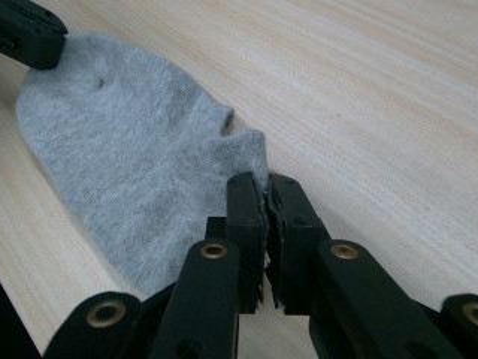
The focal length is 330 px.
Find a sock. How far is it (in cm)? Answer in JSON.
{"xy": [124, 124], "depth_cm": 16.6}
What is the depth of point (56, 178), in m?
0.161
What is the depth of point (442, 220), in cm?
12.5
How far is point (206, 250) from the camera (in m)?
0.073
